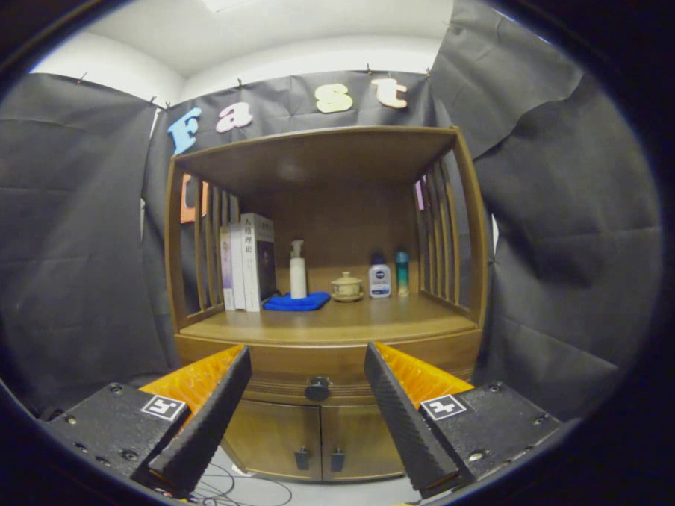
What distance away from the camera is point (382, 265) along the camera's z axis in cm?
65.1

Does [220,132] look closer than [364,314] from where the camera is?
No

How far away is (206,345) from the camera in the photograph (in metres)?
0.343

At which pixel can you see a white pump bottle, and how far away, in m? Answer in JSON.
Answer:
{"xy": [298, 270], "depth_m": 0.655}

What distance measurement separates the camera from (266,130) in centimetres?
107.5

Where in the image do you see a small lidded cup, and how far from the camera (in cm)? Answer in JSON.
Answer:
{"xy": [346, 286], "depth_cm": 61.5}

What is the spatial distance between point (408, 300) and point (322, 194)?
0.419 m

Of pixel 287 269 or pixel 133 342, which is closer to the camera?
pixel 287 269

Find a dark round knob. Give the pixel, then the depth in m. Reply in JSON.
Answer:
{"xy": [316, 389], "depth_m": 0.288}

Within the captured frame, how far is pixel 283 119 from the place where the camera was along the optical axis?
1.072 m

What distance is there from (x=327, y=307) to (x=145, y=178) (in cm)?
138.3

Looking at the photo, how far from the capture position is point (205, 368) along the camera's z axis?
100 mm

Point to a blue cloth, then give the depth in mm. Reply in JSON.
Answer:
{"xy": [299, 304], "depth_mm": 555}

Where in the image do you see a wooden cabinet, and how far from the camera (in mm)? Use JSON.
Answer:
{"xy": [326, 337], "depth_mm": 364}

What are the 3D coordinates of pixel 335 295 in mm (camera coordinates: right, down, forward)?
(-4, 129, 635)

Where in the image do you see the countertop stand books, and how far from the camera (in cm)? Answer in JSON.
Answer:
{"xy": [248, 262], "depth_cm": 54.3}

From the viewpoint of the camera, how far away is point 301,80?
1.079 m

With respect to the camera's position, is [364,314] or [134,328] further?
[134,328]

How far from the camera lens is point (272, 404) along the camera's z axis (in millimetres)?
314

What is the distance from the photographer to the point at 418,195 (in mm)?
634

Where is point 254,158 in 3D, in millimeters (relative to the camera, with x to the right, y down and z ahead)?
(-165, -222, 434)

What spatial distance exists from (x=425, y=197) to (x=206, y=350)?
2.016 feet

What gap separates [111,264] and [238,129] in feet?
3.599
